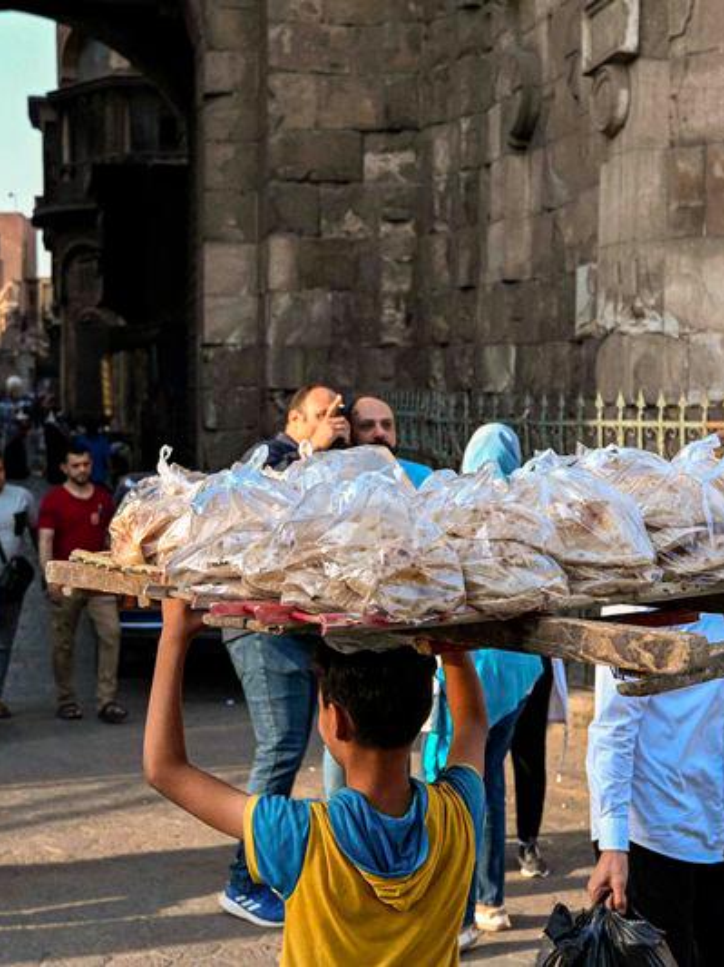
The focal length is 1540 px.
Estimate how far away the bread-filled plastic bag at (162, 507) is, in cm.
286.5
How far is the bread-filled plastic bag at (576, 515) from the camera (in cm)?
259.0
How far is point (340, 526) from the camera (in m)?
2.441
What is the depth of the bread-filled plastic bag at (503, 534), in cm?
248.4
